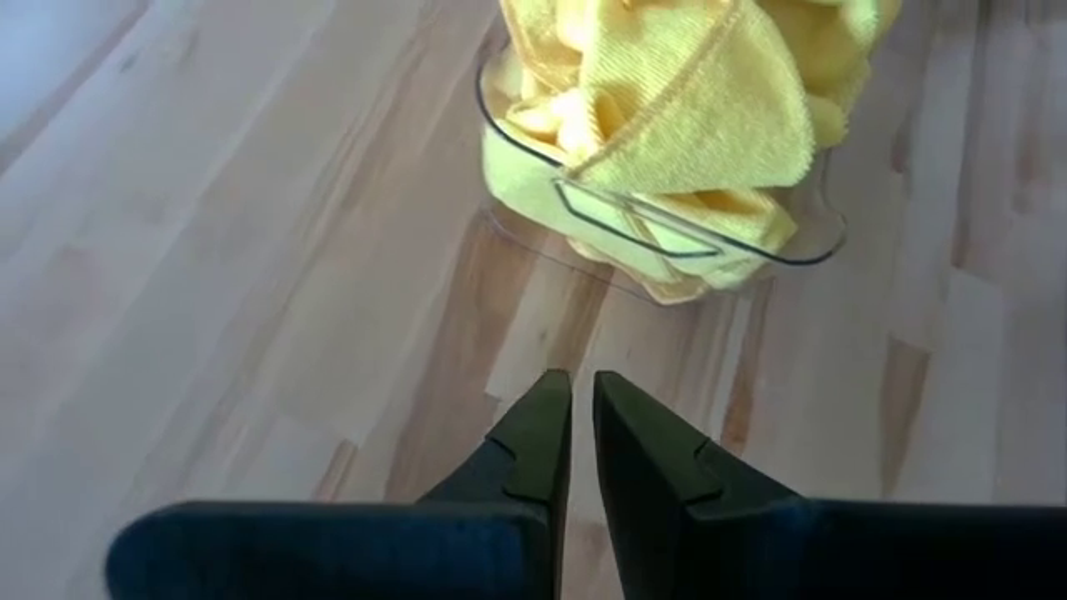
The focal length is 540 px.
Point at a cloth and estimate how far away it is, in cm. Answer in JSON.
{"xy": [669, 102], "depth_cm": 18.4}
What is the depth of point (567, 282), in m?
0.313
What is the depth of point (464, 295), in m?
0.299
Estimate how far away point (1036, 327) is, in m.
0.367
